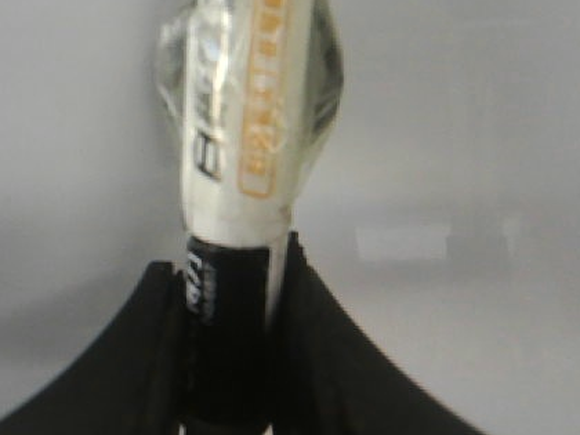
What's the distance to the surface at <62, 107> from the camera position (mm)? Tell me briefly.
Depth: 121 mm.

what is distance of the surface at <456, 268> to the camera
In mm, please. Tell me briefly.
Looks like 168 mm.

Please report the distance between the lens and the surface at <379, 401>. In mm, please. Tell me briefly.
Depth: 81 mm.

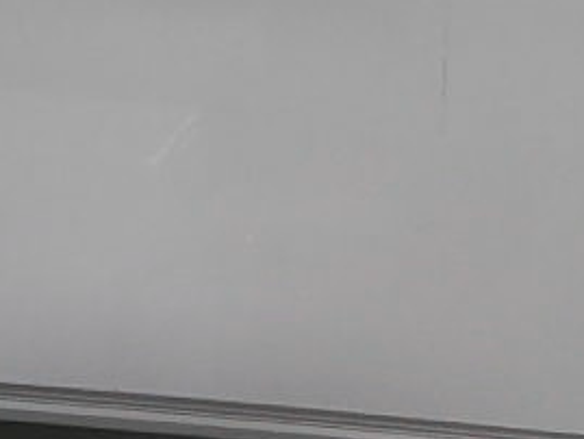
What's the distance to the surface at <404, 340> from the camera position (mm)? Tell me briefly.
Depth: 404 mm.

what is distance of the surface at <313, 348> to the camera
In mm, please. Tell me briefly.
Looks like 409 mm.

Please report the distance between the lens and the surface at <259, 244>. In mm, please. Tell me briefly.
Depth: 383 mm.

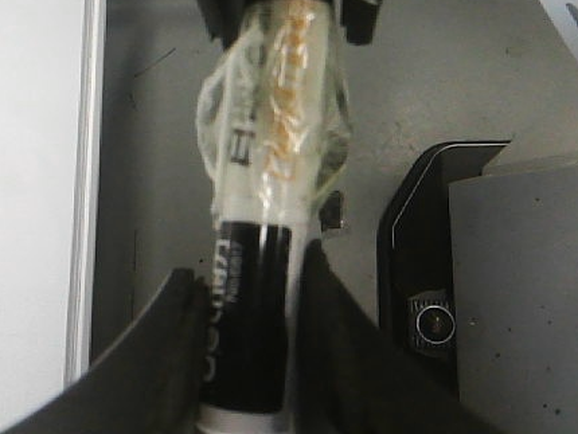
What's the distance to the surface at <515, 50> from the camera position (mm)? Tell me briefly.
Depth: 1143 mm.

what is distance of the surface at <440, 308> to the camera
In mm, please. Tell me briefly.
Looks like 895 mm.

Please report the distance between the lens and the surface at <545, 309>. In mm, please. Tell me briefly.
Depth: 661 mm.

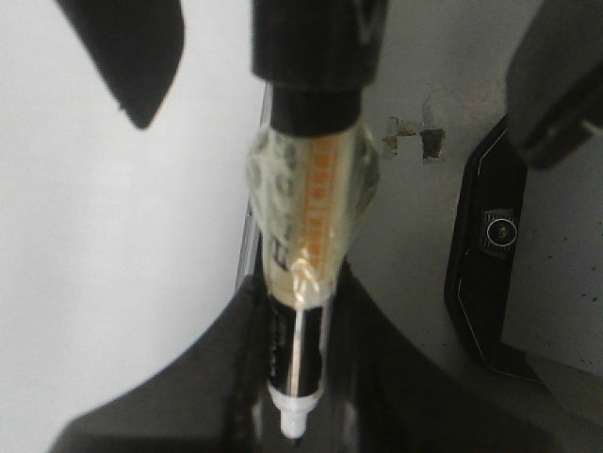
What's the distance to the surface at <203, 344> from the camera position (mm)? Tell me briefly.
Depth: 87 mm.

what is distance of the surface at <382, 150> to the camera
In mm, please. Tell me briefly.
Looks like 1041 mm.

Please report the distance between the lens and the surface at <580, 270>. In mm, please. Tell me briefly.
Depth: 612 mm.

